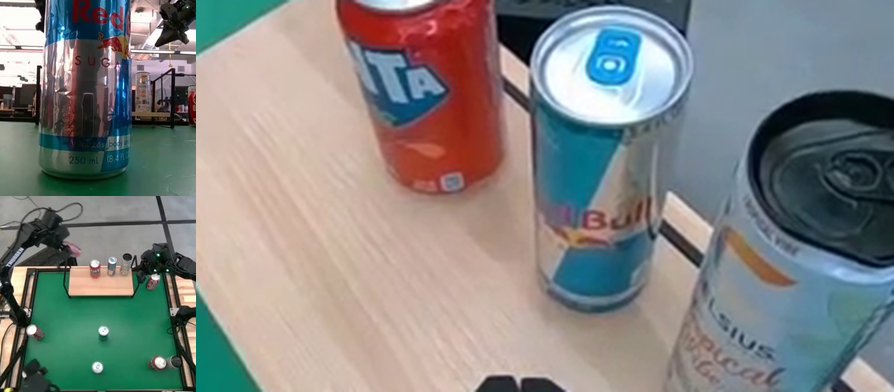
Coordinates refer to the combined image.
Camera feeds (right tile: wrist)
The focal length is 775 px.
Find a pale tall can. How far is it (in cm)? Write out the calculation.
Pixel: (809, 266)
Edges: (723, 215), (881, 324)
Apparent size = sqrt((881 - 723)^2 + (324 - 215)^2) = 192 px
Physical size ≈ 5.1 cm
Distance = focal length * physical size / apparent size = 775 * 5.1 / 192 = 20.6 cm
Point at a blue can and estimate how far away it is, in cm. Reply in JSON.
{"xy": [611, 144], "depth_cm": 25.0}
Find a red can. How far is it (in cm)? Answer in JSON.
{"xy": [424, 49], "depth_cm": 30.9}
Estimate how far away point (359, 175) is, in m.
0.41
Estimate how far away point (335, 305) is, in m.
0.38
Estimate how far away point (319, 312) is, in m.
0.37
